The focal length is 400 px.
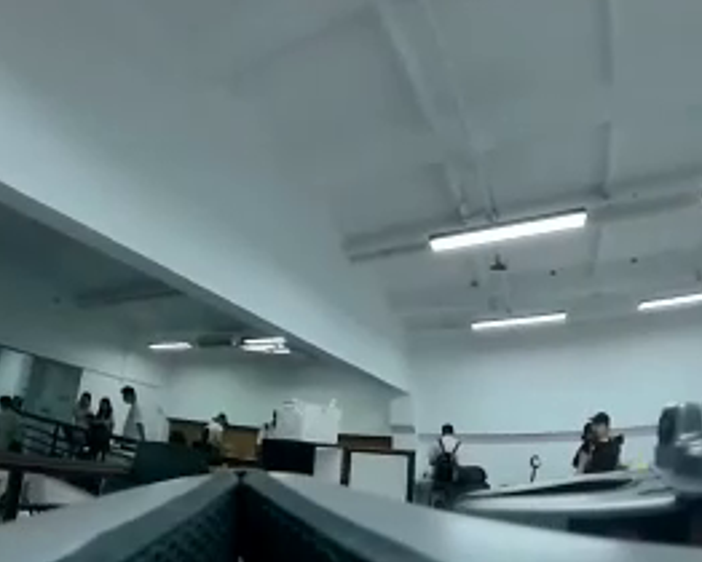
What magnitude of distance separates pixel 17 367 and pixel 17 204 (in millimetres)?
6210

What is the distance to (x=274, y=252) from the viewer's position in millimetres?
3469

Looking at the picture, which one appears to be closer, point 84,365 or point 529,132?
point 529,132

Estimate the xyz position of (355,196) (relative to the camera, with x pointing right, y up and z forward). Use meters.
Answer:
(0.060, 0.904, 4.369)

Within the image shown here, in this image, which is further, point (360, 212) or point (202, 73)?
point (360, 212)

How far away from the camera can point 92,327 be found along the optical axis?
6.487 meters

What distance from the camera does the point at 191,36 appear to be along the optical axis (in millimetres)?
2451

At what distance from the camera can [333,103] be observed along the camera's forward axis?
10.507ft

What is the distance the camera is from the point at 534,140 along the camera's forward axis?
11.837 feet

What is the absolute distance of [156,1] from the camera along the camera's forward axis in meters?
2.146

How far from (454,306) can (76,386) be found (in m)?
6.947

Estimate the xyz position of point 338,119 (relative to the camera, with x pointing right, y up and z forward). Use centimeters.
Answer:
(-6.1, 138.4, 336.4)

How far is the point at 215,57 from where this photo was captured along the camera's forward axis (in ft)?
8.720

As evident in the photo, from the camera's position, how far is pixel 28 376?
5677 mm

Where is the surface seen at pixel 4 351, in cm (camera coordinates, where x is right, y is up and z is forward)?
(-596.3, -134.3, 533.1)

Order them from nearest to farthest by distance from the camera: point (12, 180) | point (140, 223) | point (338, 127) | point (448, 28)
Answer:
point (12, 180) → point (140, 223) → point (448, 28) → point (338, 127)

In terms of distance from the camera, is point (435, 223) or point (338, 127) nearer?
point (338, 127)

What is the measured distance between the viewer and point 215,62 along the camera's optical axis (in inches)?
106.45

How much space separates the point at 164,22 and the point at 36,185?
1625mm

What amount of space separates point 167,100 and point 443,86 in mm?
2094

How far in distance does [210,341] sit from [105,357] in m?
2.071

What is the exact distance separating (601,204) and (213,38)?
400.7cm

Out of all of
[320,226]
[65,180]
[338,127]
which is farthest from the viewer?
[320,226]
